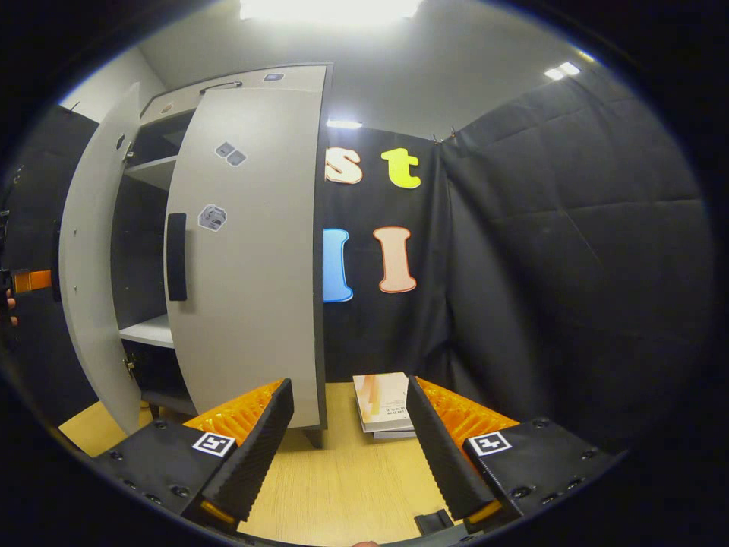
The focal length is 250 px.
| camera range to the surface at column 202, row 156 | 332 mm |
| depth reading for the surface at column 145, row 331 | 407 mm |
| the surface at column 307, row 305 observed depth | 409 mm |
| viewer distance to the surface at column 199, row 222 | 344 mm |
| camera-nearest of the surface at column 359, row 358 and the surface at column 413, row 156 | the surface at column 359, row 358 |
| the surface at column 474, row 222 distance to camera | 966 mm |
